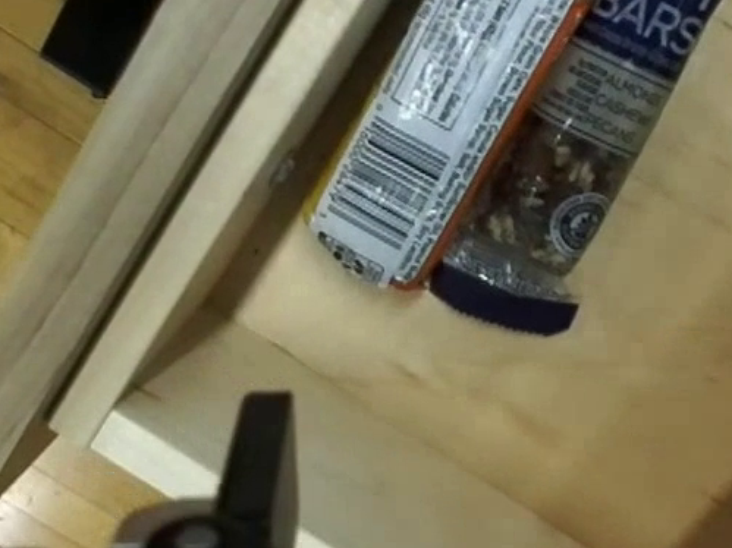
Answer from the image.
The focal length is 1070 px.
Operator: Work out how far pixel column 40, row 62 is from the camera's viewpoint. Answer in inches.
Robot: 41.9 in
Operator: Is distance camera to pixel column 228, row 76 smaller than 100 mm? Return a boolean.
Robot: false
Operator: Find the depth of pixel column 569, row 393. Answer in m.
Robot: 0.345 m
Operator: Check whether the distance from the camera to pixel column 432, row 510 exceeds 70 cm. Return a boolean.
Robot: false
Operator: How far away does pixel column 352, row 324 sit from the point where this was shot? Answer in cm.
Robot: 34.9 cm
